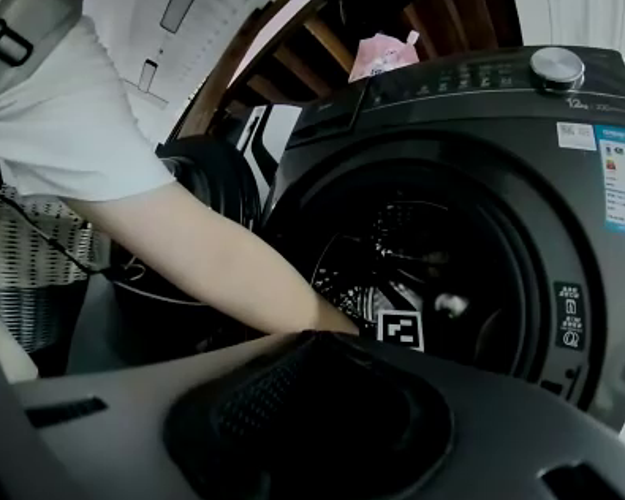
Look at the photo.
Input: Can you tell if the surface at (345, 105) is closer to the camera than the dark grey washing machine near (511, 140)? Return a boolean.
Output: false
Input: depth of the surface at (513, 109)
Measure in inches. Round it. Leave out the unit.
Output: 7
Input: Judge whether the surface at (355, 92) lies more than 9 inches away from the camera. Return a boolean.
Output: true
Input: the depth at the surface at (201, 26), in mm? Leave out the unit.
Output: 1876
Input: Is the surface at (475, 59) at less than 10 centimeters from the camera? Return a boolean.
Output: false
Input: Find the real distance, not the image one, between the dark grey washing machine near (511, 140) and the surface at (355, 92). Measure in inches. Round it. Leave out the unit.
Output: 11
